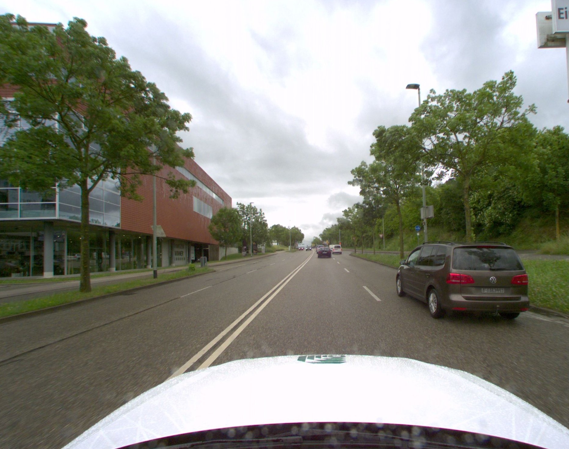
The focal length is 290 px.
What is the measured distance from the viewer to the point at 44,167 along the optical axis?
10.7 metres

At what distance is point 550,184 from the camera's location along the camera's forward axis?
17387mm

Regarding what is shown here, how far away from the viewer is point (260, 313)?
22.4 ft

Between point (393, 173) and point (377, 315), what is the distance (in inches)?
338

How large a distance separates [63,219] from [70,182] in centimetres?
1501

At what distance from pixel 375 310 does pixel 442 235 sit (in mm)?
33403

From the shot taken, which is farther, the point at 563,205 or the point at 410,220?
the point at 410,220

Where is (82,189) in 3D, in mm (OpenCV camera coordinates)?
(-7872, -1313, 12740)

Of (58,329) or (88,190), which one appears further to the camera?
(88,190)

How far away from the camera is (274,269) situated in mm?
20656

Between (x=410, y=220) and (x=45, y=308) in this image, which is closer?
(x=45, y=308)

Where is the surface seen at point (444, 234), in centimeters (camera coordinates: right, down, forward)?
(2000, 126, 3433)

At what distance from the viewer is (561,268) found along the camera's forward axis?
766 centimetres

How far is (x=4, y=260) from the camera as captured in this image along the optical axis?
31639mm

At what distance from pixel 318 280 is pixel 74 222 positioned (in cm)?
2045

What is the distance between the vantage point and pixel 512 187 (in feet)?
73.3

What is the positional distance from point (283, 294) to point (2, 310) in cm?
774

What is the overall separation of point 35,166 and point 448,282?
40.2 ft

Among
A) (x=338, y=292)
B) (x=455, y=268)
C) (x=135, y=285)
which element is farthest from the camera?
(x=135, y=285)

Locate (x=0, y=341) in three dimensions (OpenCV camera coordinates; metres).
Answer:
(-5.42, 2.26, 6.21)

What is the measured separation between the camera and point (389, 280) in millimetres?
11886

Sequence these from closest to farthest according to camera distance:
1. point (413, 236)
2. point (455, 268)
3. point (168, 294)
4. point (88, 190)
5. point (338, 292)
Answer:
point (455, 268), point (338, 292), point (168, 294), point (88, 190), point (413, 236)

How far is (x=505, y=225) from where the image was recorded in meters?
22.9
